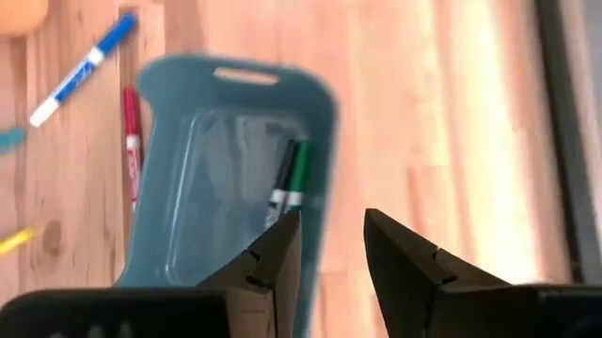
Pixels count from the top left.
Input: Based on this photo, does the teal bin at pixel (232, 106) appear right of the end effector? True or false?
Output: False
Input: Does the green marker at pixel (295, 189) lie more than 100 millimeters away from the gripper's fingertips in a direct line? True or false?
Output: True
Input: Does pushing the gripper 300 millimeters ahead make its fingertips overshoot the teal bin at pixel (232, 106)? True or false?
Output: True
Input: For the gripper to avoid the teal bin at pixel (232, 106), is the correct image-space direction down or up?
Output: Down
